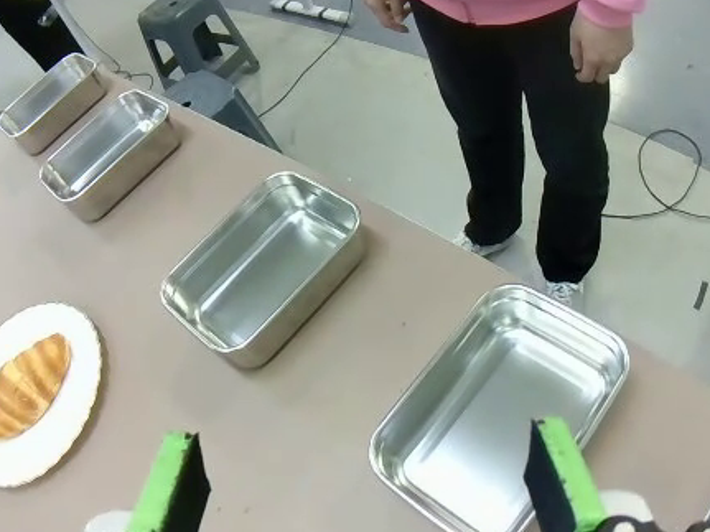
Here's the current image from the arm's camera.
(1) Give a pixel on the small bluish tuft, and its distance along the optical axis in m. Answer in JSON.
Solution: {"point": null, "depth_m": null}
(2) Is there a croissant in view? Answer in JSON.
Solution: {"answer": true}
